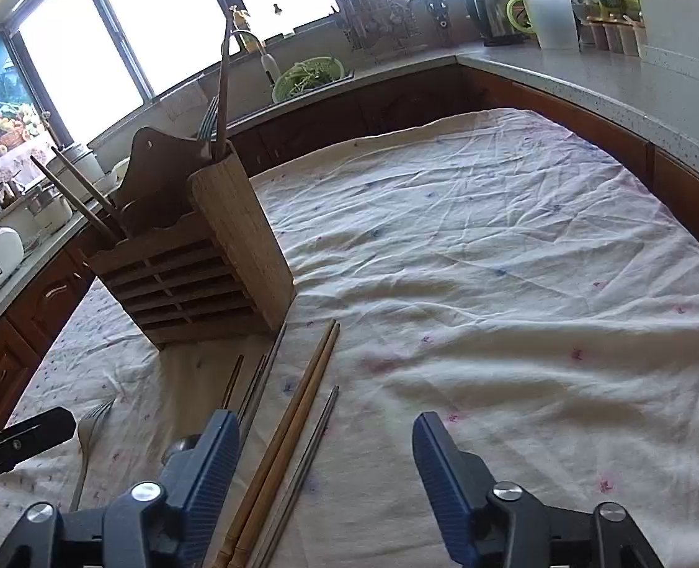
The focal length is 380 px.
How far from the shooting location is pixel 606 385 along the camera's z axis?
164 millimetres

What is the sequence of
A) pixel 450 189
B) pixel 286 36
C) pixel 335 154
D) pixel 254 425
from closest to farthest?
1. pixel 254 425
2. pixel 450 189
3. pixel 335 154
4. pixel 286 36

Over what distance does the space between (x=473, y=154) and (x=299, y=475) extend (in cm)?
41.4

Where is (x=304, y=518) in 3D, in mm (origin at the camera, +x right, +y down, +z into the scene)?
(-21, 118, 166)

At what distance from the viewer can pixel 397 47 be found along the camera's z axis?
1.361m

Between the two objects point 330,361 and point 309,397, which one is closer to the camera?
point 309,397

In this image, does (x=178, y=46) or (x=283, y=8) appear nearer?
(x=283, y=8)

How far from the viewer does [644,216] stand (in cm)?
24.8

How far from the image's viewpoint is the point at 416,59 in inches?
44.98

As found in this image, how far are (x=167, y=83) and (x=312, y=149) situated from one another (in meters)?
1.194

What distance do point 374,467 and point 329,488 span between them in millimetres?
26

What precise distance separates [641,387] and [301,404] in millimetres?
199

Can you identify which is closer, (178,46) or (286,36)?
(286,36)

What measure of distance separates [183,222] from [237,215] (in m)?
0.040

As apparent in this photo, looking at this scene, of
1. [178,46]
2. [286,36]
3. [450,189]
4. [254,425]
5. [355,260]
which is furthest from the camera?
[178,46]

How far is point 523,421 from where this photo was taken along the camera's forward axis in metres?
0.170

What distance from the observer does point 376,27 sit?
1294 mm

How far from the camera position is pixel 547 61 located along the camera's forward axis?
629 millimetres

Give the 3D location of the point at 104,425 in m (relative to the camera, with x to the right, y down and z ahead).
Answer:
(-0.216, 0.121, 0.270)

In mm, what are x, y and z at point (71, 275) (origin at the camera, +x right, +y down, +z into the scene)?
(-970, -52, 1086)

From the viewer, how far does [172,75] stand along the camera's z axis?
1.719 metres

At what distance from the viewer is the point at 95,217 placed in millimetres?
279

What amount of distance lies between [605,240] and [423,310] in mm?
158
